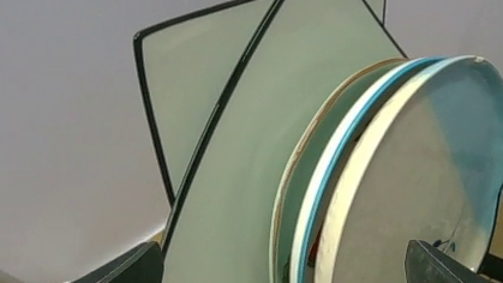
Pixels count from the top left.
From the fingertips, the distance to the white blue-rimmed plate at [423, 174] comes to 6.2 inches.
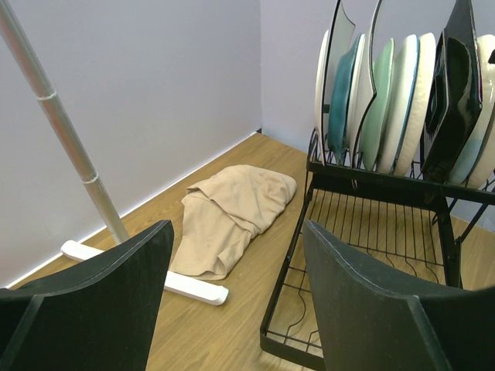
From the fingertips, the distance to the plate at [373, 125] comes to 12.0 inches.
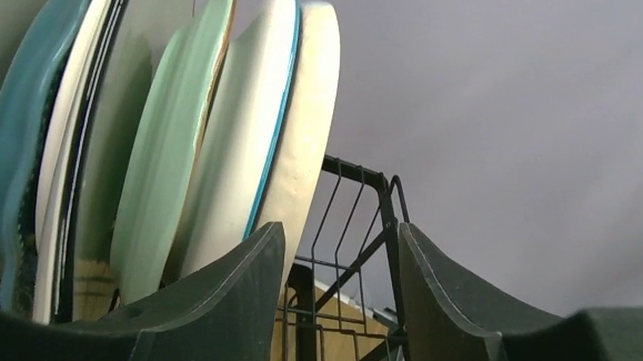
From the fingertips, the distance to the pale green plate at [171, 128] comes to 2.9 inches.
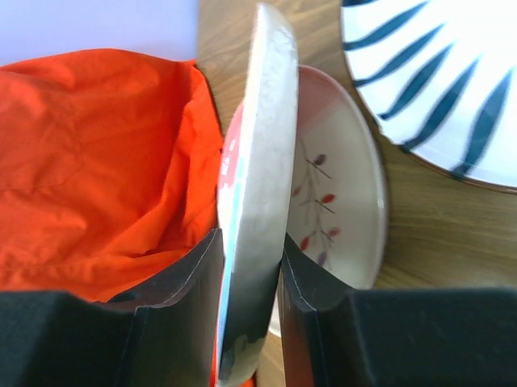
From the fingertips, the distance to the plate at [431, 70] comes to 4.6 inches.
